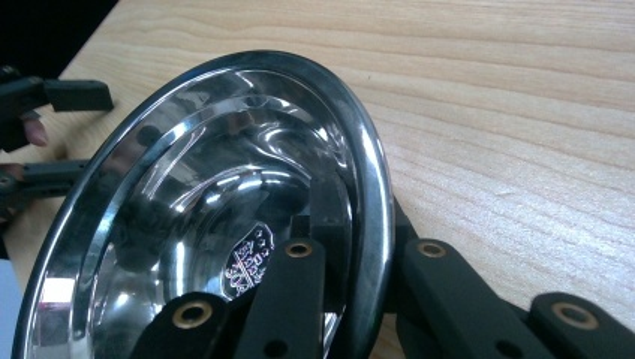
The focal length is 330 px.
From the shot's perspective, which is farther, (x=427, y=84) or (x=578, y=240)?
(x=427, y=84)

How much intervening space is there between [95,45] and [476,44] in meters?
0.396

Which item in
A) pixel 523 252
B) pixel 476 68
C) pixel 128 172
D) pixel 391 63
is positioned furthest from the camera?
pixel 128 172

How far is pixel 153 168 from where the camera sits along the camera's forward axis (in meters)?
0.174

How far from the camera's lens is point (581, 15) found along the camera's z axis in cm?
11.4

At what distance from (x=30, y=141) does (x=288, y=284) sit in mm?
286

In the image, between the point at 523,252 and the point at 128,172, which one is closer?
the point at 523,252

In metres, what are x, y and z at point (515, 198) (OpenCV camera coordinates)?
(0.062, 0.006, 0.101)

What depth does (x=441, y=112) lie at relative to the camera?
0.125m

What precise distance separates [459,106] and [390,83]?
1.29 inches

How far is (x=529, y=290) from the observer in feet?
0.294

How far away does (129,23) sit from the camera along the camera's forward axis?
0.334 meters

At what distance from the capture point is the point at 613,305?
8.1 centimetres

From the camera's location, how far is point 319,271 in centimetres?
6.4

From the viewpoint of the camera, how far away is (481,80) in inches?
4.81

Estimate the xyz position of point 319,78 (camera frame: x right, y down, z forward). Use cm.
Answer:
(0.1, -3.1, 10.1)

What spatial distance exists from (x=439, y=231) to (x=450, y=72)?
0.065 m

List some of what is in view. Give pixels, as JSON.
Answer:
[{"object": "bowl", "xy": [226, 186]}]
